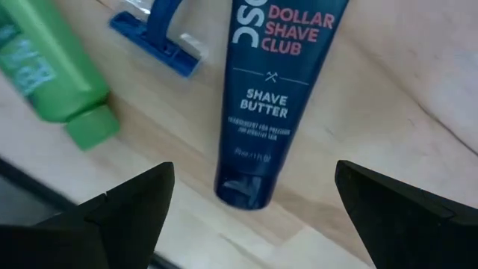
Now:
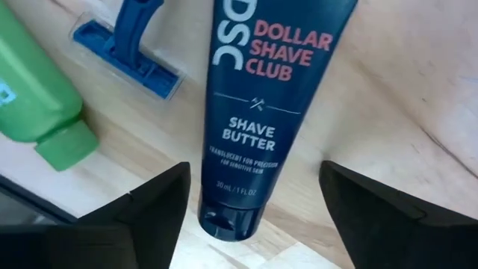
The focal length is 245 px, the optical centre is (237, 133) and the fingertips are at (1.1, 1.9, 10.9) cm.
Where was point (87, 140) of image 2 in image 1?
[109, 124]
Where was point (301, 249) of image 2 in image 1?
[310, 235]
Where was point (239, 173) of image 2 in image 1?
[255, 140]
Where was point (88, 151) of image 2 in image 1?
[109, 134]
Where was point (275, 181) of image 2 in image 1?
[287, 149]
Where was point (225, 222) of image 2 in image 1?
[242, 190]
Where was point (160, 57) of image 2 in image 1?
[185, 41]
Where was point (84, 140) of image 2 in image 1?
[107, 123]
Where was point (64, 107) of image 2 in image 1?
[92, 89]
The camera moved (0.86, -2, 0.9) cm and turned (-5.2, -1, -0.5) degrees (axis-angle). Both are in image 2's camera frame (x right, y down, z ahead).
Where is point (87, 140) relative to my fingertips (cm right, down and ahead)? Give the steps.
Same point in image 1: (109, 124)
Lens distortion: small
Without the rotation = (109, 124) rotated by (5.2, 1, 0.5) degrees = (114, 101)
Parallax in y = 101 - 140 = -39 px
Pixels from centre = 101 - 133 = -32 px
Depth = (focal length * move down - pixels from centre * move ahead) / parallax = (245 * (-2) - (-32) * 0.9) / (-39) = (-490 - (-28.8)) / (-39) = -461.2 / (-39) = 11.8 cm
Right of the camera = (x - centre x) * depth / focal length = (87 - 237) * 11.8 / 245 = -7.2 cm
Down from the camera = (y - centre y) * depth / focal length = (140 - 133) * 11.8 / 245 = 0.3 cm
From the fingertips = (right, down, depth) - fingertips = (-7.2, 0.3, 11.8) - (1.1, 1.9, 10.9) = (-8.3, -1.6, 0.9) cm
Would closing now pinch that exact spot? no
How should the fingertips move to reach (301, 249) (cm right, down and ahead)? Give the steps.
Same point in image 1: (310, 235)
Lens distortion: small
Without the rotation = (310, 235) rotated by (5.2, 1, 0.5) degrees = (311, 211)
Parallax in y = 211 - 249 = -38 px
Pixels from centre = 211 - 133 = 78 px
Depth = (focal length * move down - pixels from centre * move ahead) / parallax = (245 * (-2) - 78 * 0.9) / (-38) = (-490 - 70.2) / (-38) = -560.2 / (-38) = 14.7 cm
Right of the camera = (x - centre x) * depth / focal length = (301 - 237) * 14.7 / 245 = 3.8 cm
Down from the camera = (y - centre y) * depth / focal length = (249 - 133) * 14.7 / 245 = 7.0 cm
From the fingertips = (right, down, depth) - fingertips = (3.8, 7.0, 14.7) - (1.1, 1.9, 10.9) = (2.7, 5.1, 3.8) cm
Would closing now pinch that exact spot? no
